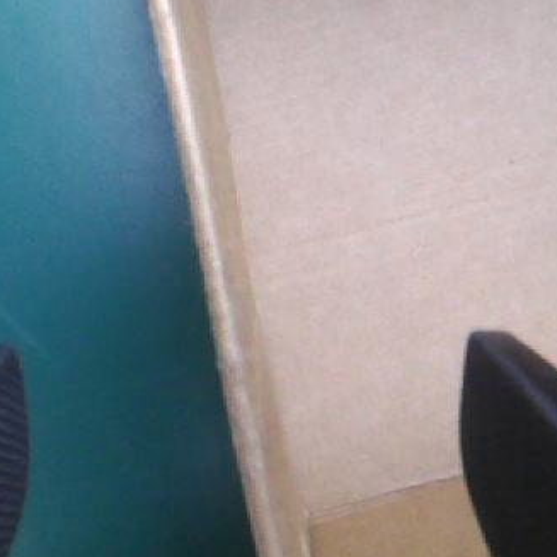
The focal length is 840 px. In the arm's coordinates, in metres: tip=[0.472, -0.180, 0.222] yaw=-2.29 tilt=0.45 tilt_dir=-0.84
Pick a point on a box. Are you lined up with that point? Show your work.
Box: at (474, 43)
Going straight down, the gripper lands at: (239, 378)
Offset right in the picture ≈ 0.081 m
Offset up in the picture ≈ 0.082 m
Picture right, in the arm's axes = (cos(yaw), sin(yaw)) = (cos(-2.29), sin(-2.29)) = (-0.659, -0.752)
Picture up, in the arm's axes = (-sin(yaw), cos(yaw)) = (0.752, -0.659)
Move = offset right * picture right + offset up * picture up = 0.081 * (-0.659, -0.752) + 0.082 * (0.752, -0.659) = (0.008, -0.115) m
Goal = tip + move = (0.472, -0.180) + (0.008, -0.115) = (0.480, -0.295) m
Length of the move = sqrt(0.008^2 + (-0.115)^2) = 0.115 m
Lined up (within 0.02 m)? 0.115 >= 0.02, so no
